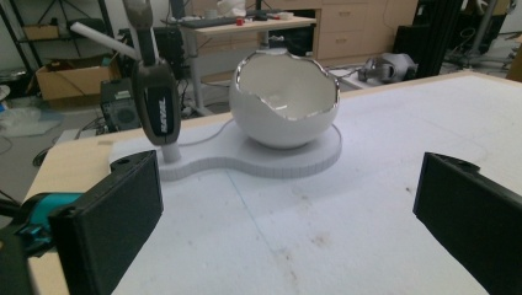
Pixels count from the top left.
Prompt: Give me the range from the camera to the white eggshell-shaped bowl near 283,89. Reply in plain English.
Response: 0.371 metres from the camera.

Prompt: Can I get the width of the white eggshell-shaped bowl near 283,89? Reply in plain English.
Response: Approximately 0.126 metres.

